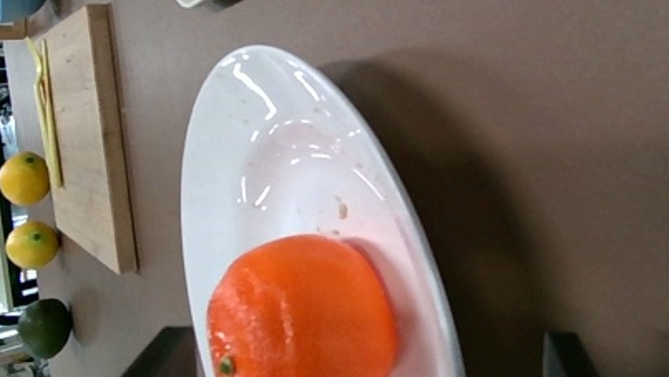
Sideways and up-down adjustment to point the claw at the white plate seen at (283,155)?
A. right 47 millimeters, down 28 millimeters
B. left 47 millimeters, up 28 millimeters
C. left 47 millimeters, down 28 millimeters
D. right 47 millimeters, up 28 millimeters

B

how far is the orange seen at (301,324) off the gripper centerline, left or right?
A. left 27 millimeters
B. right 27 millimeters

A

If the end effector travels 26 millimeters straight along where it's pointed, does it stop short of the orange seen at (301,324)?
A. Yes
B. No

A

